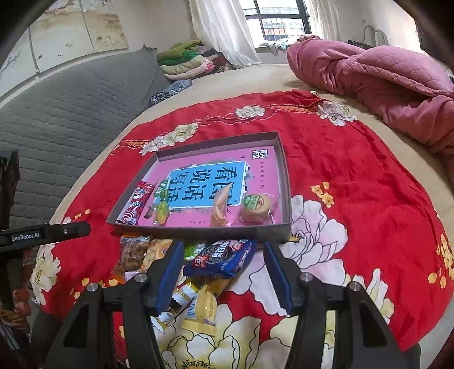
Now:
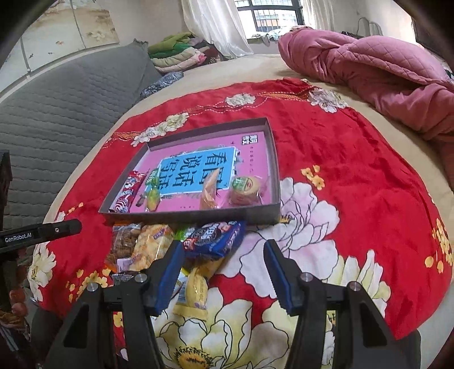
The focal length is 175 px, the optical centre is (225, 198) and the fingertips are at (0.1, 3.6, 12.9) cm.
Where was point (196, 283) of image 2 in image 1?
[206, 300]
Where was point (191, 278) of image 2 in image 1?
[201, 294]
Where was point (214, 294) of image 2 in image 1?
[223, 310]
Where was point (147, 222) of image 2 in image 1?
[157, 236]
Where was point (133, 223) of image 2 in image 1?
[142, 236]
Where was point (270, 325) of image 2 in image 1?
[277, 341]
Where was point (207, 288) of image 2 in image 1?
[216, 304]
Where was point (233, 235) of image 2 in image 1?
[244, 254]
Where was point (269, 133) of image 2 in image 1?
[280, 148]
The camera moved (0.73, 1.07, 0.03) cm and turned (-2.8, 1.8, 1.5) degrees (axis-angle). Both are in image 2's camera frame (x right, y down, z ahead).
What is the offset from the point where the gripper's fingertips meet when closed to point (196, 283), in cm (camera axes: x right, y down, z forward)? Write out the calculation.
Match in image 1: (206, 300)
Lens distortion: too large to triangulate
Depth by eye ≈ 15.6 cm
Right of the camera ≈ -2.9 cm
Down from the camera ≈ 8.4 cm
From the fingertips = (right, down, depth) − fingertips = (-2.9, 8.4, 15.6) − (0.1, 3.6, 12.9) = (-3.0, 4.8, 2.7) cm
Between the fingers? no
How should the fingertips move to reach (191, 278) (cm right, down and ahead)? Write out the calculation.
Match in image 1: (201, 294)
Lens distortion: too large to triangulate
Depth by eye ≈ 16.0 cm
Right of the camera ≈ -3.4 cm
Down from the camera ≈ 8.0 cm
From the fingertips = (right, down, depth) − fingertips = (-3.4, 8.0, 16.0) − (0.1, 3.6, 12.9) = (-3.5, 4.4, 3.1) cm
Between the fingers? no
